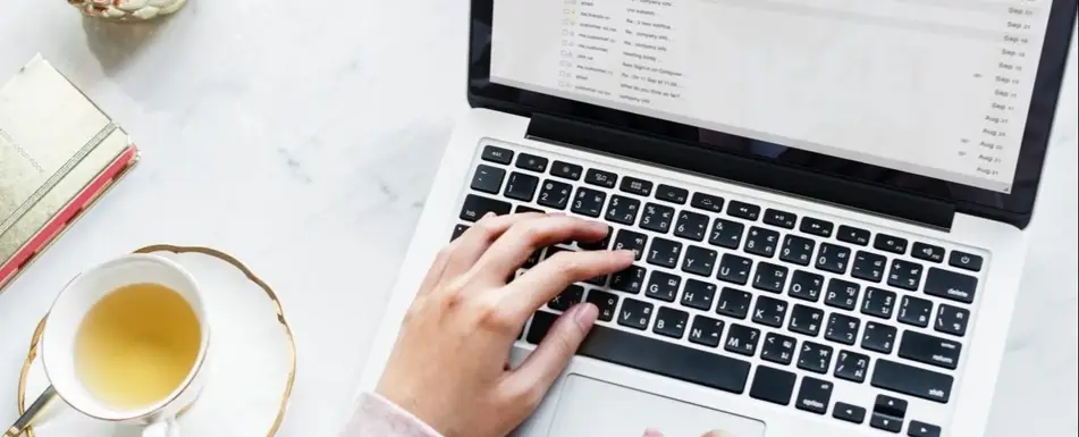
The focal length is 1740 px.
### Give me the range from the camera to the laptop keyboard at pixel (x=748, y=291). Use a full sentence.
The estimated depth of the laptop keyboard at pixel (x=748, y=291) from the camera is 0.908 m.

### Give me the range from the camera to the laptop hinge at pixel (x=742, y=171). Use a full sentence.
The estimated depth of the laptop hinge at pixel (x=742, y=171) from the camera is 0.939 m.

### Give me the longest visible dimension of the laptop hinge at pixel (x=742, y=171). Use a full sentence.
Tip to tip, the laptop hinge at pixel (x=742, y=171) measures about 0.233 m.

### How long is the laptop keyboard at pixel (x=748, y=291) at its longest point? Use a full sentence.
The estimated length of the laptop keyboard at pixel (x=748, y=291) is 0.270 m.

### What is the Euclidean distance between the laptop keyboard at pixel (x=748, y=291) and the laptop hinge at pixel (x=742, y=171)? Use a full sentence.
In the real scene, the laptop keyboard at pixel (x=748, y=291) and the laptop hinge at pixel (x=742, y=171) are separated by 0.070 m, point to point.

